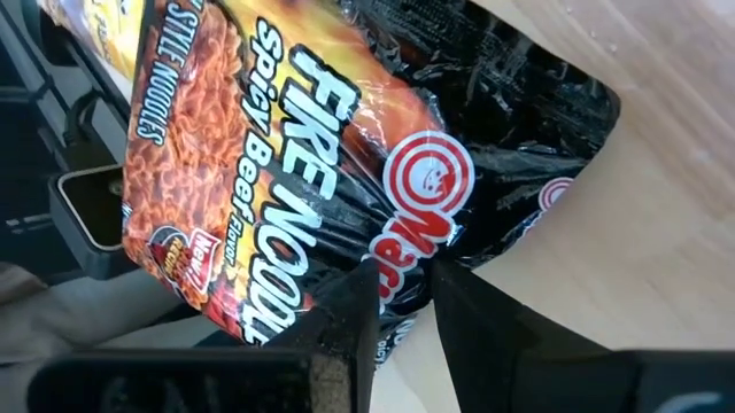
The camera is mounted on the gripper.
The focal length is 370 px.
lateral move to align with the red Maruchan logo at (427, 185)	Right 0.4 centimeters
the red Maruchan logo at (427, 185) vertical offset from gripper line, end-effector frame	Up 2.8 centimeters
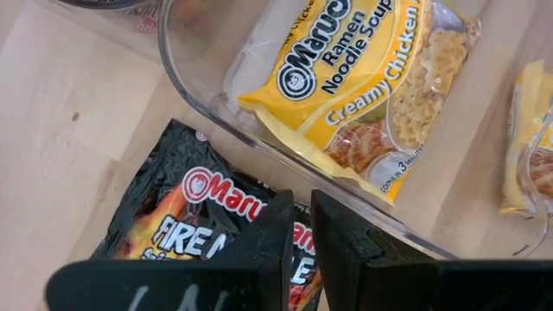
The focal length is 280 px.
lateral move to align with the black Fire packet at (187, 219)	Left 6.7 centimeters
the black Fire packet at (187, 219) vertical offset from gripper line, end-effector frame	Down 3.9 centimeters
